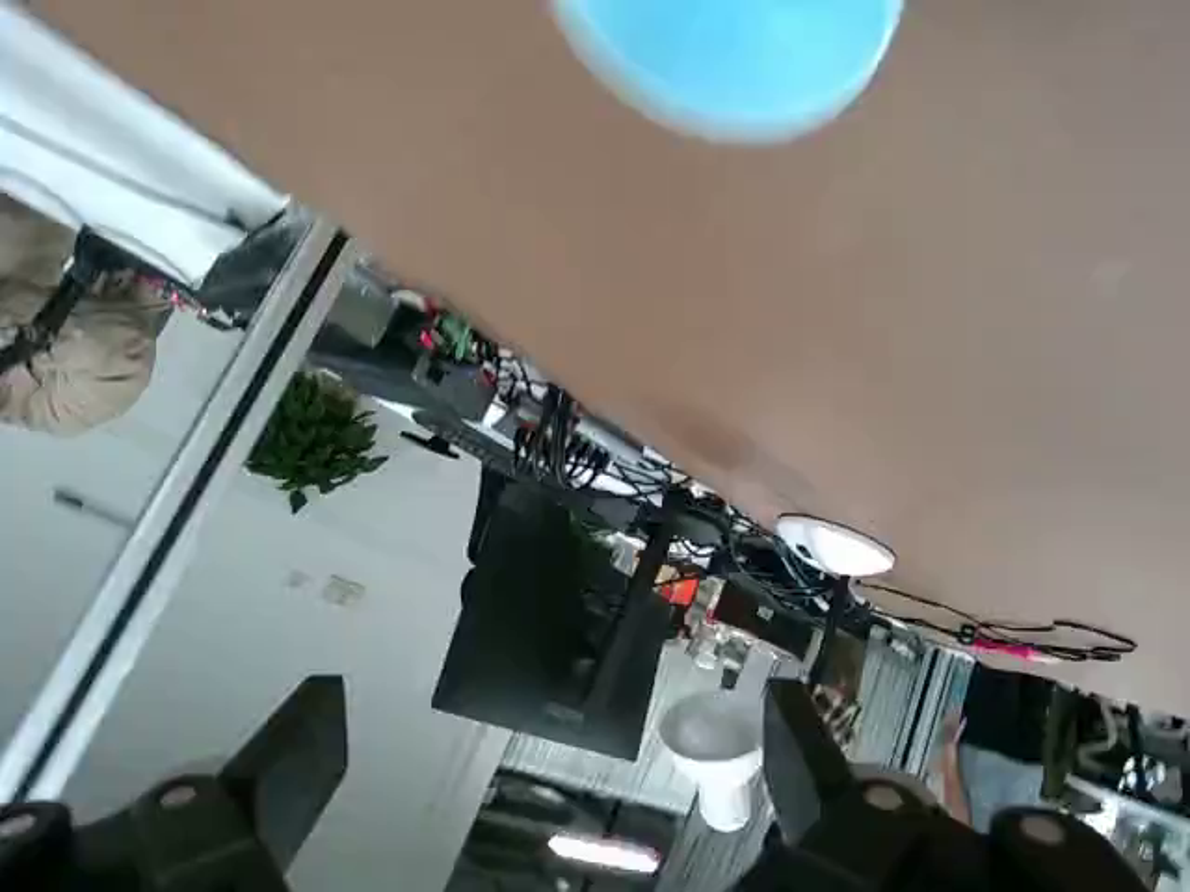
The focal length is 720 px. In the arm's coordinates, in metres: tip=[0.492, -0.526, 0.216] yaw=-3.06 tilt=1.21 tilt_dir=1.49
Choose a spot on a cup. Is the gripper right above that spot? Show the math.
Cup: pixel (731, 54)
Spot straight below the gripper: (847, 19)
Gap right in the picture ≈ -0.029 m
Gap up in the picture ≈ -0.017 m
Picture right, in the arm's axes = (cos(yaw), sin(yaw)) = (cos(-3.06), sin(-3.06)) = (-0.997, -0.082)
Picture up, in the arm's axes = (-sin(yaw), cos(yaw)) = (0.082, -0.997)
Move = gap right · picture right + gap up · picture up = -0.029 · (-0.997, -0.082) + (-0.017) · (0.082, -0.997) = (0.028, 0.019) m
Goal = tip + move = (0.492, -0.526) + (0.028, 0.019) = (0.520, -0.507) m
Length of the move = √(0.028² + 0.019²) = 0.034 m
Lined up (within 0.02 m)? 0.034 ≥ 0.02, so no
